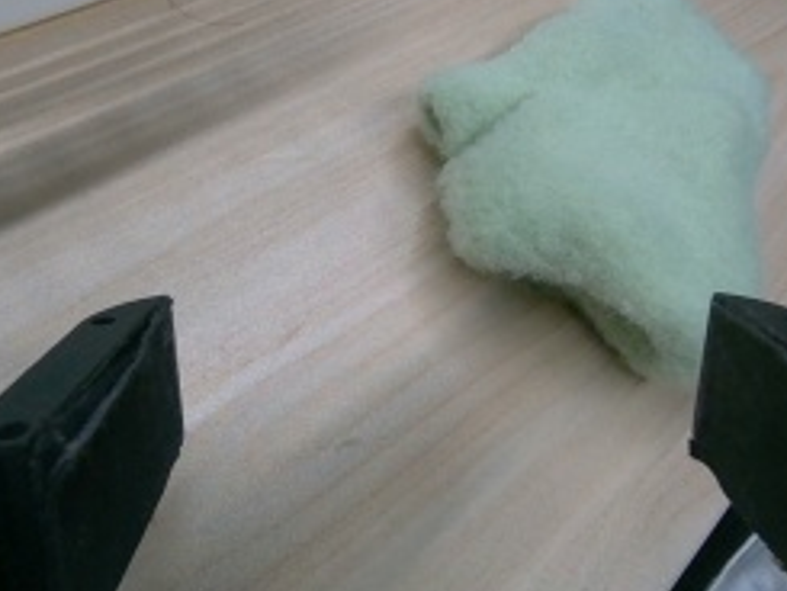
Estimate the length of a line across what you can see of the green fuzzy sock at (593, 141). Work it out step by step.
Actual size ~ 7.2 cm
Endpoints: (473, 65), (755, 244)
Size in the image = sqrt((755 - 473)**2 + (244 - 65)**2) = 334 px
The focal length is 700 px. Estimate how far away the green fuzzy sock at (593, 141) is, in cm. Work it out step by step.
Depth = focal length * actual size / size in the image = 700 * 7.2 / 334 = 15.1 cm
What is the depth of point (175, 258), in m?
0.132
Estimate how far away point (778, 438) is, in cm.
7.8
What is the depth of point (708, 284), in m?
0.133
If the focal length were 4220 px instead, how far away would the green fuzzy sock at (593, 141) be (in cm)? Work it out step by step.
Depth = focal length * actual size / size in the image = 4220 * 7.2 / 334 = 91.0 cm
